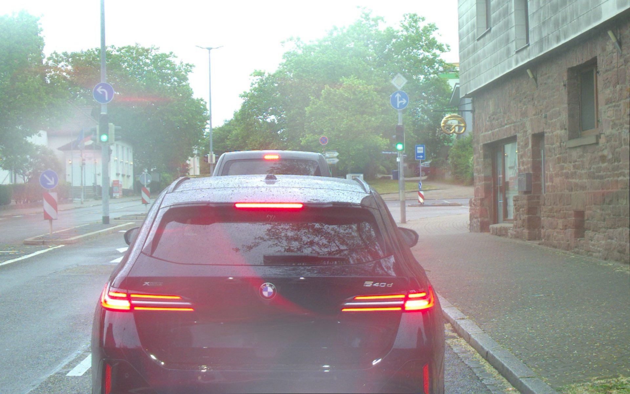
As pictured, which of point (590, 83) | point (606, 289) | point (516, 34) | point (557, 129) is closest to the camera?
point (606, 289)

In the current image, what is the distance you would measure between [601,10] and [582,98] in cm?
255

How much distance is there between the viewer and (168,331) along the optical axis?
17.5 feet

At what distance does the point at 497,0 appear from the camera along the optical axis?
25.0 m

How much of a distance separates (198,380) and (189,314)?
12.5 inches

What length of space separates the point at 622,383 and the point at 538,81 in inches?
572

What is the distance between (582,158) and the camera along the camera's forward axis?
61.7ft

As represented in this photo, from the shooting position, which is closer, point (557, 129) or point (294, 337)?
point (294, 337)

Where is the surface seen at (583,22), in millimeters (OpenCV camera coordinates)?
(4266, -2666, 17695)

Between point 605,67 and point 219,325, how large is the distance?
46.8ft

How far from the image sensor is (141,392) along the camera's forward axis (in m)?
5.29

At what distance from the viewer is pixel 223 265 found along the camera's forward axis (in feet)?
17.4

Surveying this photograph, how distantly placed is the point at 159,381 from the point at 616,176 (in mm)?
12922

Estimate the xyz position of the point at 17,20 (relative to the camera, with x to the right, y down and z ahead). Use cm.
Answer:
(-1551, -900, 5906)

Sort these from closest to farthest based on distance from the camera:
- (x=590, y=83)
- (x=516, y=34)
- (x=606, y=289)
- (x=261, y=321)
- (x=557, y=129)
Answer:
(x=261, y=321) < (x=606, y=289) < (x=590, y=83) < (x=557, y=129) < (x=516, y=34)

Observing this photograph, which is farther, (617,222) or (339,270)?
(617,222)

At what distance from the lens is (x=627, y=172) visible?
54.1ft

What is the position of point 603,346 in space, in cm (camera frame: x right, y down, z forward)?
(240, 126, 927)

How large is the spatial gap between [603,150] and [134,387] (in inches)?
532

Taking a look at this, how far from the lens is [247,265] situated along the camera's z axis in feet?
17.3

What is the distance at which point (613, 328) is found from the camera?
10280mm

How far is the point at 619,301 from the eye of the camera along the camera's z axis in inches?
483

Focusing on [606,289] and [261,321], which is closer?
[261,321]
